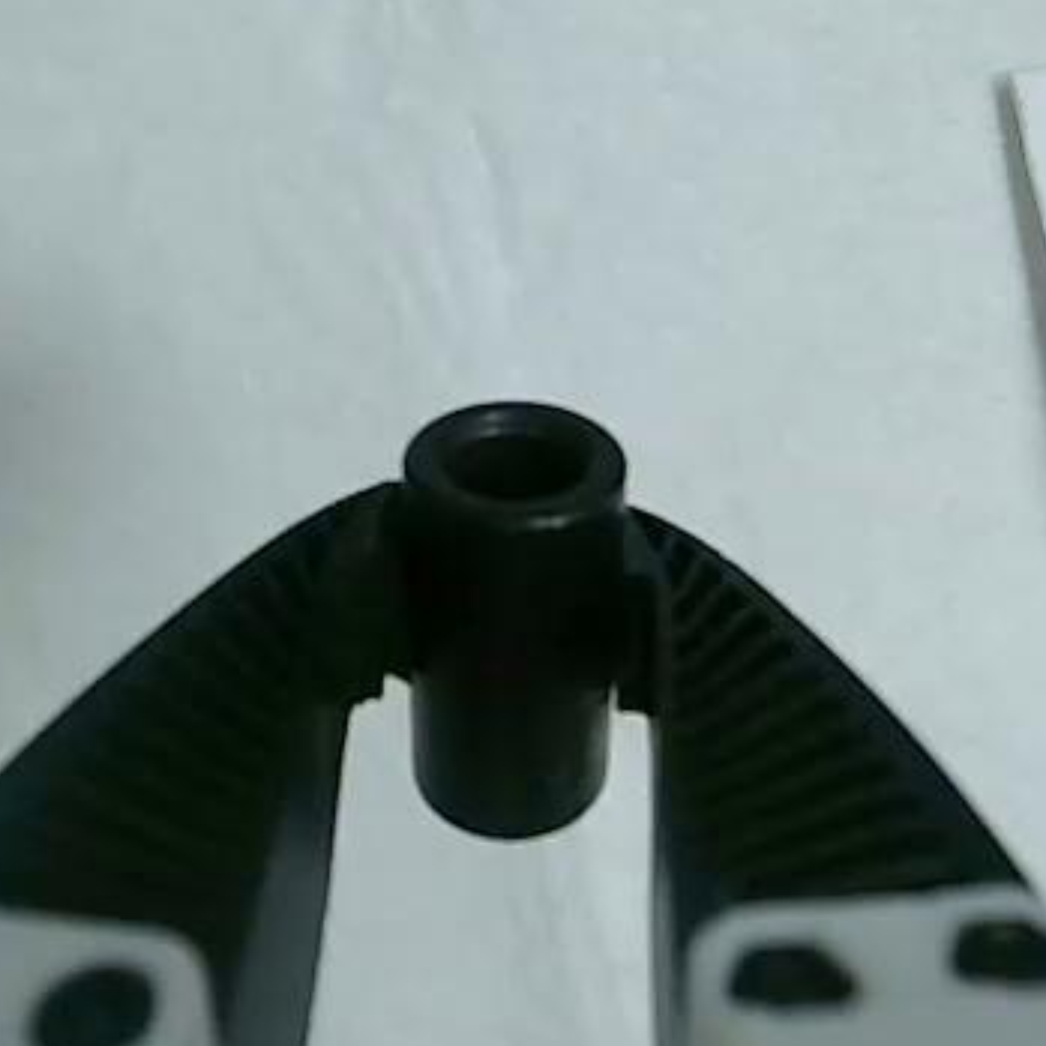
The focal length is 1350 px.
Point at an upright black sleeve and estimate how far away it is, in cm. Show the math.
Position in the image: (517, 675)
Endpoints: (528, 402), (535, 834)
Size in pixels = sqrt((535 - 528)**2 + (834 - 402)**2) = 432 px
Actual size ~ 4.4 cm
Distance from the camera = focal length * actual size / size in pixels = 1350 * 4.4 / 432 = 13.8 cm
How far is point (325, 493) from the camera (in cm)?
23.3
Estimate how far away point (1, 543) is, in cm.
22.8
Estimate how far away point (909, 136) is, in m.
0.249
